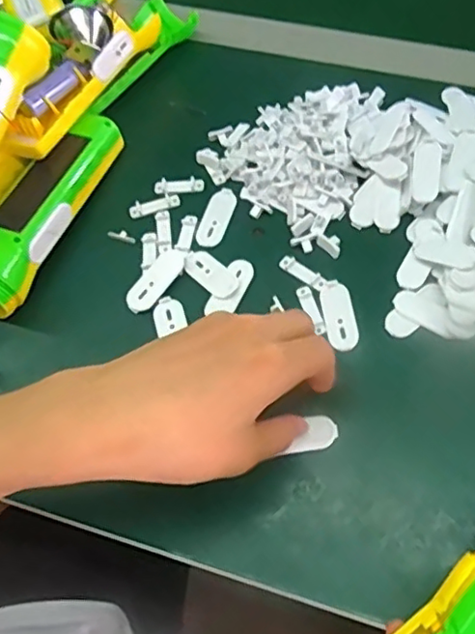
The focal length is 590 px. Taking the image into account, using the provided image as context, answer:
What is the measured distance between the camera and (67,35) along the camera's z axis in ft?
1.438

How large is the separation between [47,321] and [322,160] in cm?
22.4

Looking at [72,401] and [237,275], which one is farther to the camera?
[237,275]

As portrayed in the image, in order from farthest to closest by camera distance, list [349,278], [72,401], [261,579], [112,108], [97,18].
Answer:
1. [112,108]
2. [97,18]
3. [349,278]
4. [261,579]
5. [72,401]

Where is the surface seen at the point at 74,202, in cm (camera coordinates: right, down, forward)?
(-11.5, -8.6, 45.1)

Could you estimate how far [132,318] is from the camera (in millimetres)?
418

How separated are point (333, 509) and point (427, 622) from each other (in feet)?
0.325

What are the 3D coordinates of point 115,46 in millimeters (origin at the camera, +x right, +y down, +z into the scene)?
(-92, -212, 463)

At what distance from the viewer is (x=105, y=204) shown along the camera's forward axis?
0.467 metres

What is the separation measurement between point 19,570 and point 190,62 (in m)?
0.470

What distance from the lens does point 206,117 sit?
490mm

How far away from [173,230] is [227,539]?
0.214 meters

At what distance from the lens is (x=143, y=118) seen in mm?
512

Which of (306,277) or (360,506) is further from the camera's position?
(306,277)

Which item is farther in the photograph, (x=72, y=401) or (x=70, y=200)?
(x=70, y=200)

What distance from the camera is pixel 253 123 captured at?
467mm

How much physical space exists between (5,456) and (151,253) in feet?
0.633

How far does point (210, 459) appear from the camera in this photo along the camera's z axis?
0.928 feet

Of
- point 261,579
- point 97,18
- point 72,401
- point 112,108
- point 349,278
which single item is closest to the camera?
point 72,401

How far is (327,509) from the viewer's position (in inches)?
13.47

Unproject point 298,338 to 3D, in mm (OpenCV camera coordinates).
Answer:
(34, 10, 305)

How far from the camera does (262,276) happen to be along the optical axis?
40.8cm

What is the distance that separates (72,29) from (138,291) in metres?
0.197
